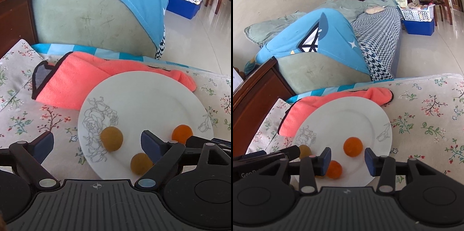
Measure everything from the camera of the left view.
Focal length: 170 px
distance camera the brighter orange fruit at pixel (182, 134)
20.1 cm.
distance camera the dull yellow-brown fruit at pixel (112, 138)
20.0 cm.
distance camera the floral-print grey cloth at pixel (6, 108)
26.4 cm.
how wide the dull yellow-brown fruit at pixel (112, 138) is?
2.7 cm.
